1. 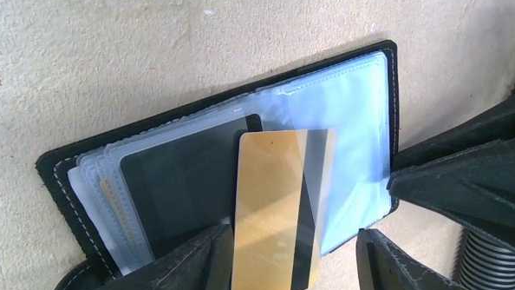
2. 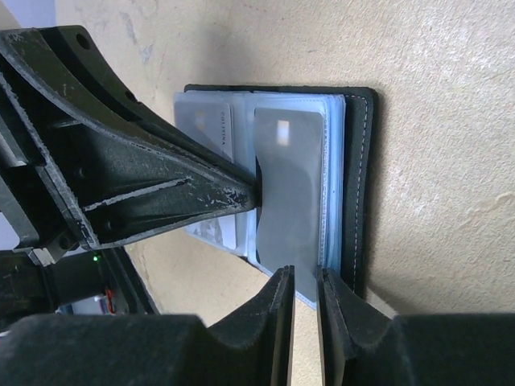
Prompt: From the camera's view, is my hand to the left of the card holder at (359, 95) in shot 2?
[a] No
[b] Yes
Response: [b]

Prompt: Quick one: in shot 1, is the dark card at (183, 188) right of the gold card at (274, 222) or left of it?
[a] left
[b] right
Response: [a]

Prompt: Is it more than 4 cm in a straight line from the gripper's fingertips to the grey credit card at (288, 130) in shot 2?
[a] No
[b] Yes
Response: [b]

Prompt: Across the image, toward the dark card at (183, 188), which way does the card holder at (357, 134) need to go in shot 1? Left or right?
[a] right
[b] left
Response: [b]

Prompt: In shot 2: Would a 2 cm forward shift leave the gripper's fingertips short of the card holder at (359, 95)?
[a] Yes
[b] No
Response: [a]

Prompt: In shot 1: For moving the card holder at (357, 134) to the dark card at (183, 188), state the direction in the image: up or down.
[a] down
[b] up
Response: [a]

